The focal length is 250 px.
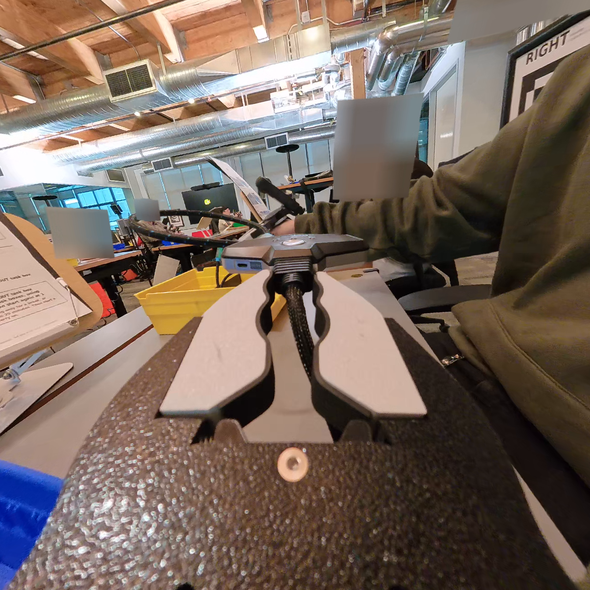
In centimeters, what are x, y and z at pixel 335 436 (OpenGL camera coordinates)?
(4.1, -14.2, -25.0)

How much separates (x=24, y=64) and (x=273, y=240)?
20.183 ft

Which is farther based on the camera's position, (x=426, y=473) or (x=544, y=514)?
(x=544, y=514)

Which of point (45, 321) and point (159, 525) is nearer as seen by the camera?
point (159, 525)

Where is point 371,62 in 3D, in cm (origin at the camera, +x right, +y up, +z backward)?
(96.5, 294.6, -314.1)

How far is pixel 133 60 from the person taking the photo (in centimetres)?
372.3

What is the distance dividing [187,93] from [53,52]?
153.9 cm

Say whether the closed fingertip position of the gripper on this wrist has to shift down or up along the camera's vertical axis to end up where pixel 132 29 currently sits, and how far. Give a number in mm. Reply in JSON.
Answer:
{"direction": "up", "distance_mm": 3507}

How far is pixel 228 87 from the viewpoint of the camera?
11.129ft

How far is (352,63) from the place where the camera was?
3.374 m

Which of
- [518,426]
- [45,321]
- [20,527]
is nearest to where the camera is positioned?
[20,527]

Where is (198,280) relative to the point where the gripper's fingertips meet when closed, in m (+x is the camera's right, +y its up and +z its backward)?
(-0.278, 0.030, -0.567)

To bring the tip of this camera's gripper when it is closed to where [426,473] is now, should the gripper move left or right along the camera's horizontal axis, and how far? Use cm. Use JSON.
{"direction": "right", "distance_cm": 2.6}

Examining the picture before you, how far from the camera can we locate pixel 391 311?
0.492 m

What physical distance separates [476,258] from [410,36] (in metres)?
2.598

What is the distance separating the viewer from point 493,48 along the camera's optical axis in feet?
9.534

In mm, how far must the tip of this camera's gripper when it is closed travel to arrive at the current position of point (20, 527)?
240

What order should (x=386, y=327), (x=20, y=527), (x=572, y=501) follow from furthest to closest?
(x=572, y=501), (x=20, y=527), (x=386, y=327)

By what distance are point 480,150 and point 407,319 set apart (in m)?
0.299

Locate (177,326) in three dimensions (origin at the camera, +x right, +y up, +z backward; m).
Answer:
(-0.254, -0.068, -0.533)

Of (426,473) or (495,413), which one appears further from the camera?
(495,413)

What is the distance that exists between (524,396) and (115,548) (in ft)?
1.104

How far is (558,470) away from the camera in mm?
211

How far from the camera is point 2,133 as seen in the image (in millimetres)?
3736

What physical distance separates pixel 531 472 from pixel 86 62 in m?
5.575

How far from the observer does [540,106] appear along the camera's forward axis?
284 millimetres

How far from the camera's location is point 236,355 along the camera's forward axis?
78mm
